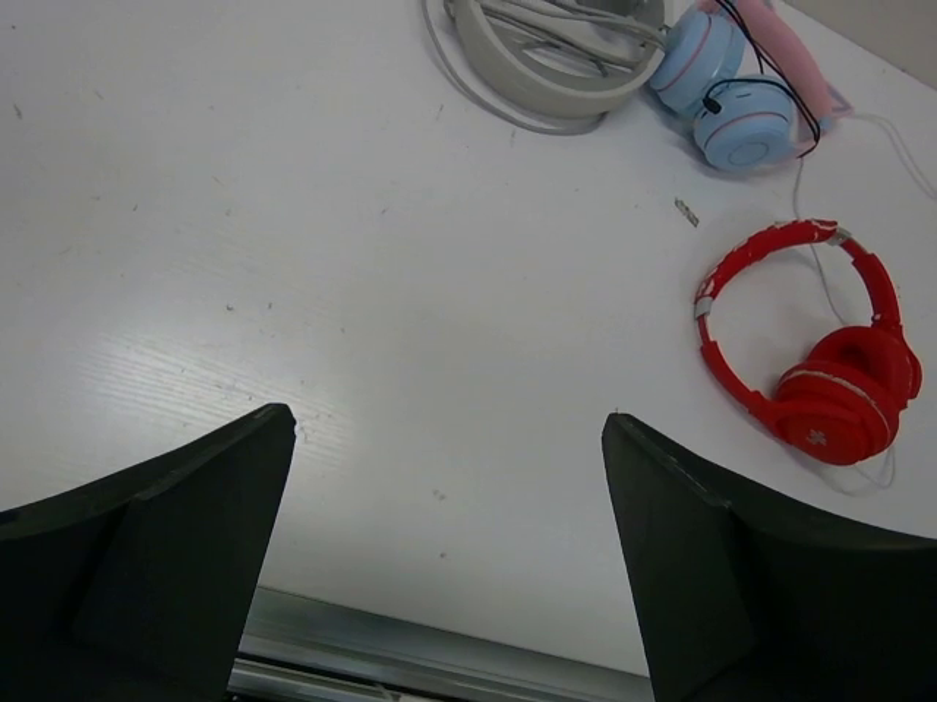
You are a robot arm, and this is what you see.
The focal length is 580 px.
Is the headband located at (x=779, y=237) left or right of the fingertips from this viewpoint?

Right.

Does the headband located at (x=779, y=237) need to move down or up in the image so that it reaches the red headphones located at (x=838, y=402)?

Down.

Is the red headphones located at (x=838, y=402) positioned to the right of the end effector? Yes or no?

Yes.

